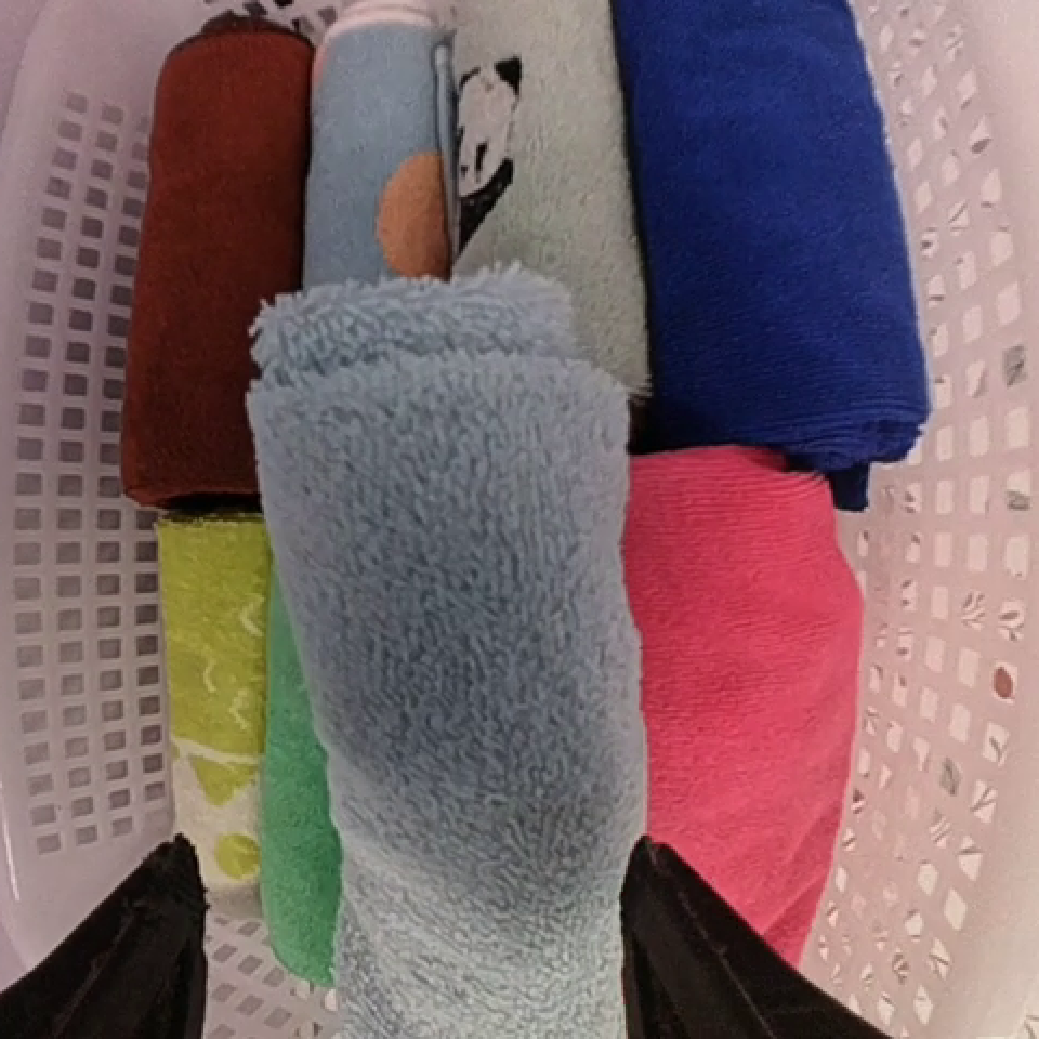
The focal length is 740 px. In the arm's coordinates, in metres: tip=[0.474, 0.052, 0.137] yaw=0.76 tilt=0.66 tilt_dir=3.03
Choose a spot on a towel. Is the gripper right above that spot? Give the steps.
Towel: pixel (444, 477)
Going straight down, the gripper lands at: (459, 843)
Offset right in the picture ≈ 0.003 m
Offset up in the picture ≈ 0.057 m
Picture right, in the arm's axes = (cos(yaw), sin(yaw)) = (cos(0.76), sin(0.76)) = (0.725, 0.689)
Picture up, in the arm's axes = (-sin(yaw), cos(yaw)) = (-0.689, 0.725)
Move = offset right * picture right + offset up * picture up = 0.003 * (0.725, 0.689) + 0.057 * (-0.689, 0.725) = (-0.037, 0.043) m
New position = tip + move = (0.474, 0.052) + (-0.037, 0.043) = (0.437, 0.095) m
Length of the move = sqrt((-0.037)^2 + 0.043^2) = 0.057 m
Lined up (within 0.02 m)? 0.057 >= 0.02, so no
